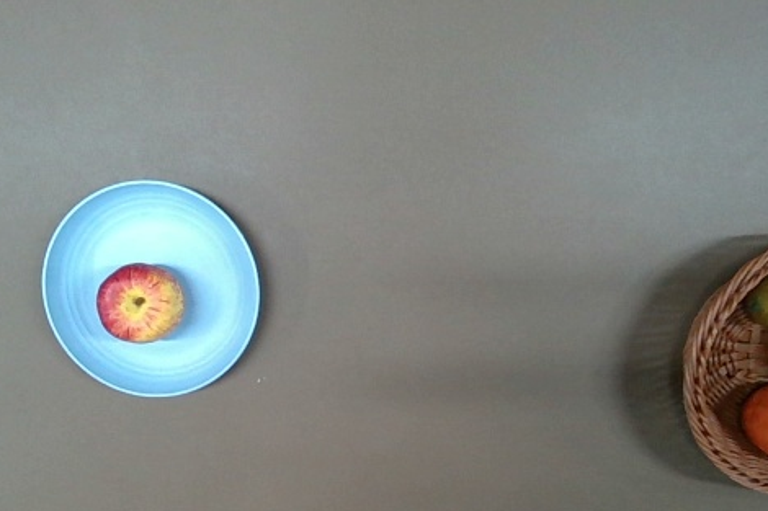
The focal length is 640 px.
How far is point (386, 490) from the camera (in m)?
0.640
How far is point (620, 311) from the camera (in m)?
0.601
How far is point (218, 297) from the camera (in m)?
0.596
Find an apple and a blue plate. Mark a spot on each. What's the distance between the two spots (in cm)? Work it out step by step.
Apple: at (141, 296), depth ≈ 53.8 cm
Blue plate: at (152, 222), depth ≈ 58.4 cm
Difference across the image ≈ 7.1 cm
Depth difference = 58.4 - 53.8 = 4.6 cm
Straight-line distance = sqrt(difference across the image^2 + depth difference^2) = sqrt(7.1^2 + 4.6^2) = 8.5 cm
